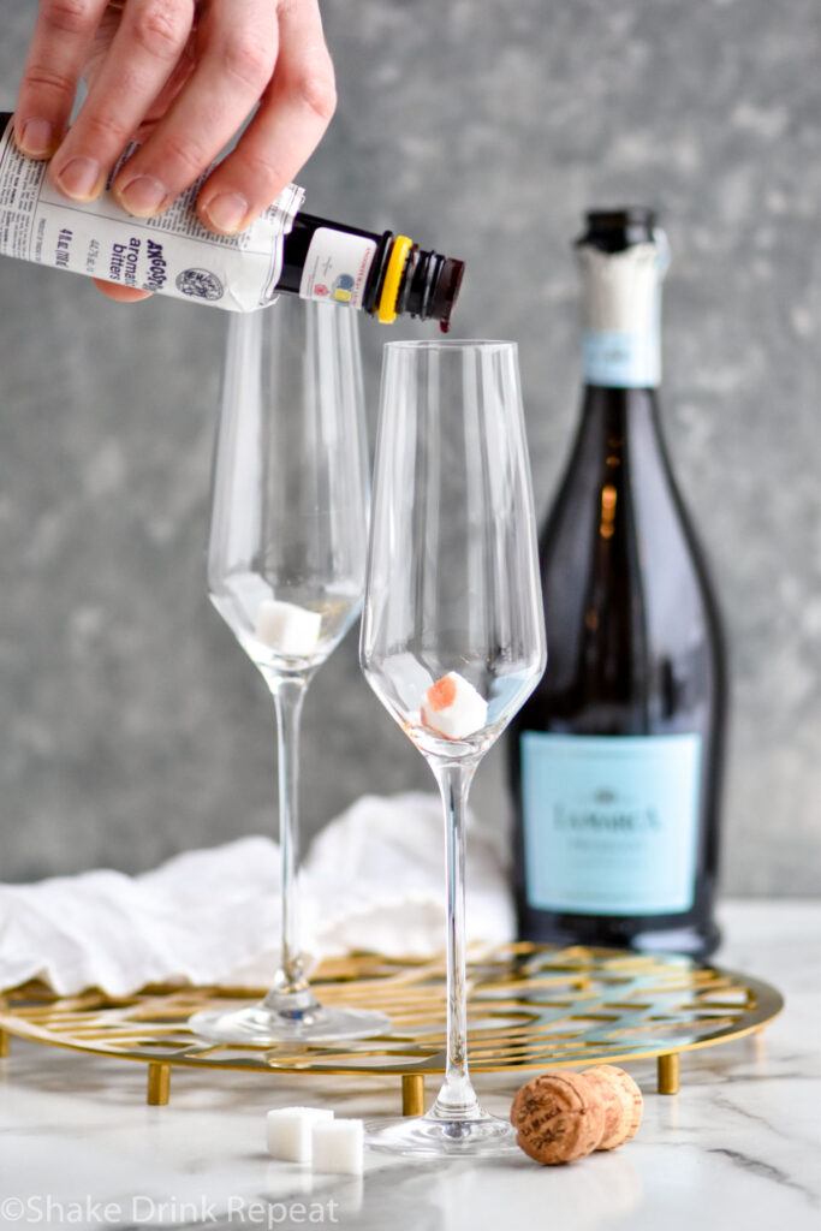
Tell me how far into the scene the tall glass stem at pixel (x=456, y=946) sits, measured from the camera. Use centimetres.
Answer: Its depth is about 71.7 centimetres.
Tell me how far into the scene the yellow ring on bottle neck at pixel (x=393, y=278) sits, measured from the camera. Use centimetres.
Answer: Its depth is about 76.5 centimetres.
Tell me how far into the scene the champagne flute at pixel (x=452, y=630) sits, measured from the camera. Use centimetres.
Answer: Its depth is about 69.8 centimetres.
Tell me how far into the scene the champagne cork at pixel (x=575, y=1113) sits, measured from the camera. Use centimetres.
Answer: Its depth is about 71.1 centimetres.
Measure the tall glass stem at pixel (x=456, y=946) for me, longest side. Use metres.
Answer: It's about 0.107 metres long.
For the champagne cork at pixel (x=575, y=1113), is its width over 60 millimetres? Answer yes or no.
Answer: No
